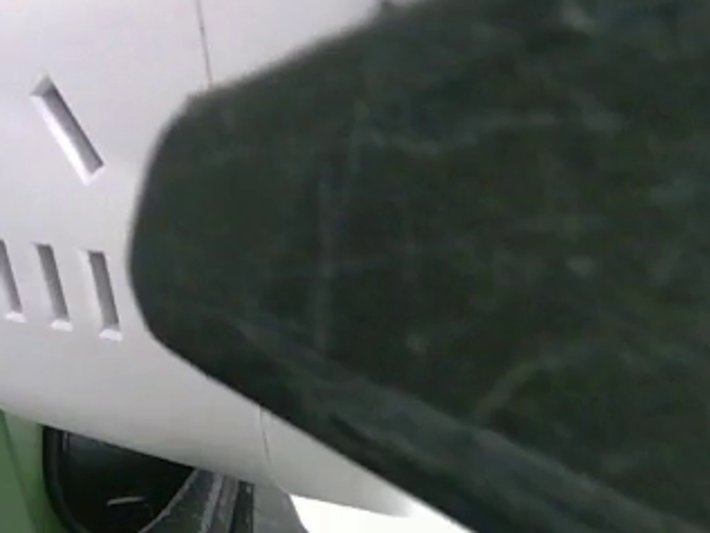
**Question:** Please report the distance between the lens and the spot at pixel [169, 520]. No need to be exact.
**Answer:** 10cm

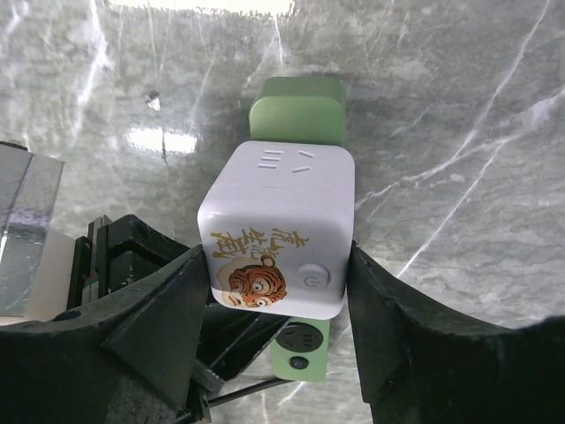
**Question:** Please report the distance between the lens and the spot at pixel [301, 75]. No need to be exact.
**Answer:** 21cm

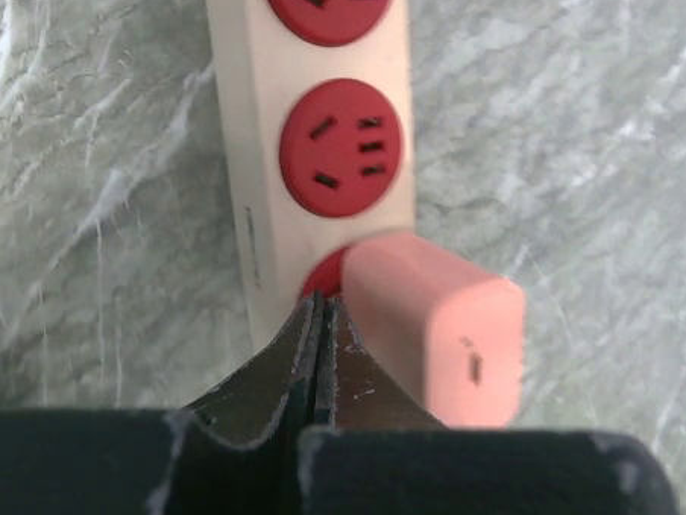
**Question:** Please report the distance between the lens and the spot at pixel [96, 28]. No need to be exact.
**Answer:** 15cm

